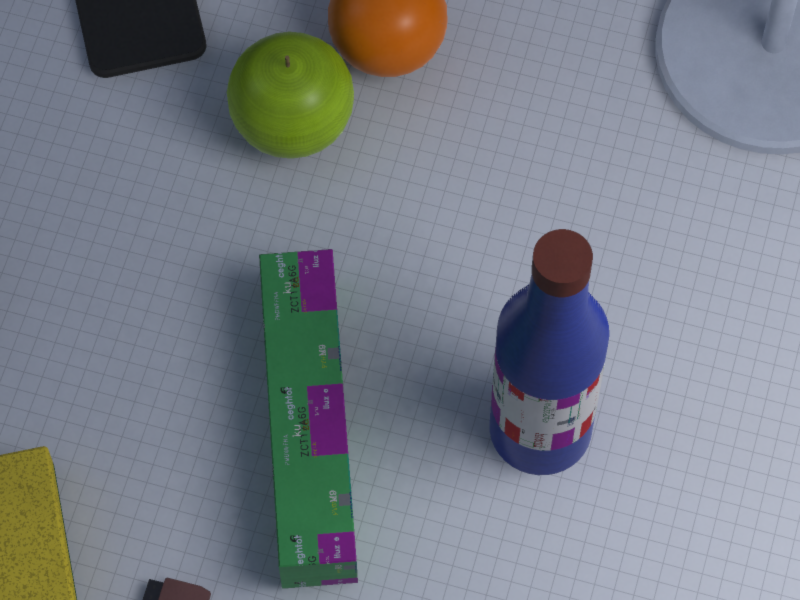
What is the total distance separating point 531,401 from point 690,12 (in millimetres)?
333

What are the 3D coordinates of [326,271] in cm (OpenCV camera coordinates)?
(-4.3, -1.7, 144.2)

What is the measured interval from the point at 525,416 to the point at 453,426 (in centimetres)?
9.6

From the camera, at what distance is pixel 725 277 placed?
148.4 centimetres

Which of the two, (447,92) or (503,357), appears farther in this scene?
(447,92)

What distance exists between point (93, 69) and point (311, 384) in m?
0.268

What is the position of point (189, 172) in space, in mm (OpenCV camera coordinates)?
(-129, -78, 1514)

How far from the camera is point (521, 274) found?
148.5cm

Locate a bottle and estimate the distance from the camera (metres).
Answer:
(549, 360), 1.294 metres

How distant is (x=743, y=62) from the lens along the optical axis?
152.9 centimetres

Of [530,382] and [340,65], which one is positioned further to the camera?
[340,65]

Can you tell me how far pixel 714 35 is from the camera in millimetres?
1537

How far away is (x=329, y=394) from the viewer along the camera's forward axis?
4.626 ft

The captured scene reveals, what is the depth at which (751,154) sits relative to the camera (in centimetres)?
151.8

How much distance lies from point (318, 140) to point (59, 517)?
0.274 m

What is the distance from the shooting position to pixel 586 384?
4.341ft

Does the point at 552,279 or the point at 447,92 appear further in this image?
the point at 447,92

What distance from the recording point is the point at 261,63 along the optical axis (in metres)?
1.467
